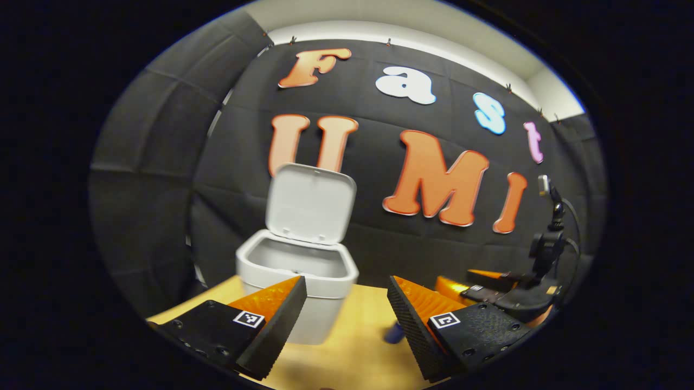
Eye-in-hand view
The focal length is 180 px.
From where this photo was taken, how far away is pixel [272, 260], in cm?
about 42.8 cm
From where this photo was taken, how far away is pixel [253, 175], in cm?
about 61.1 cm
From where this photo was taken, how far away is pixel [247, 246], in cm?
about 30.2 cm
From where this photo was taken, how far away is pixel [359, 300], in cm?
about 55.4 cm
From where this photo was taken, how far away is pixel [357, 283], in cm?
about 64.2 cm
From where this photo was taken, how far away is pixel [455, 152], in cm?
about 54.3 cm
